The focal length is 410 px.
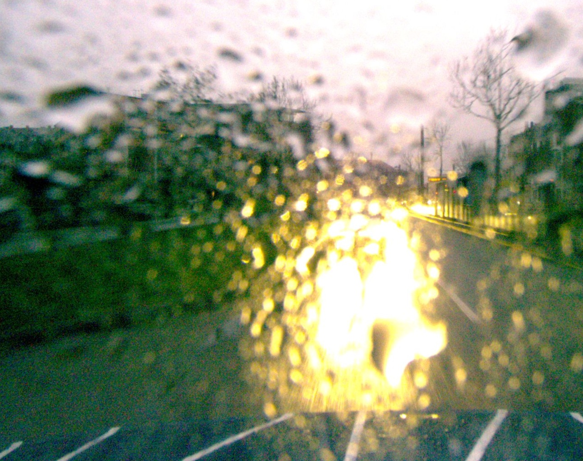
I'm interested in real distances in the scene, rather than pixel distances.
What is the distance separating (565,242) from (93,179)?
30.2 metres

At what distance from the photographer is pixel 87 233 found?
17.5 metres

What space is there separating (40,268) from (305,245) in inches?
275

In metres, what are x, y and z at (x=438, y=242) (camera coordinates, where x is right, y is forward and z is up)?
(5.53, 14.69, -0.45)

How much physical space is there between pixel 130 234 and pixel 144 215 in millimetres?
8499

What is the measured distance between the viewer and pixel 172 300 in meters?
6.74

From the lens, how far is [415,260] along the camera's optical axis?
10.8 meters

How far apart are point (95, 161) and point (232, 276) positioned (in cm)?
2329

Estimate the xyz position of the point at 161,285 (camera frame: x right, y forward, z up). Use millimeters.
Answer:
(-2114, 7687, -909)

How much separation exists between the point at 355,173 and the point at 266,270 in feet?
13.5

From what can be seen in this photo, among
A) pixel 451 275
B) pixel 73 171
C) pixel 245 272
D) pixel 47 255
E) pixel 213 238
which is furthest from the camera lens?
pixel 73 171

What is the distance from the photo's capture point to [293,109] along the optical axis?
1144 inches

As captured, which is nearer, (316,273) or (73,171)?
(316,273)

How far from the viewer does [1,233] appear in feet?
53.6

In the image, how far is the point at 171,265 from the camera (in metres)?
10.1

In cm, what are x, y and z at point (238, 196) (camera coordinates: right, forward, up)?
(-658, 5901, 478)

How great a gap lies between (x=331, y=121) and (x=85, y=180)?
53.4 ft

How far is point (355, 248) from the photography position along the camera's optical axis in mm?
11758

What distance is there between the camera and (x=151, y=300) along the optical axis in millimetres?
6680

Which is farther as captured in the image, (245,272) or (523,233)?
(523,233)

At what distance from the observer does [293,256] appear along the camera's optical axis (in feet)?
37.1

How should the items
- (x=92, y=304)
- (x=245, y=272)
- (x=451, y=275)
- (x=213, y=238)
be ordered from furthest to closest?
(x=213, y=238), (x=245, y=272), (x=451, y=275), (x=92, y=304)

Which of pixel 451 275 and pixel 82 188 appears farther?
pixel 82 188
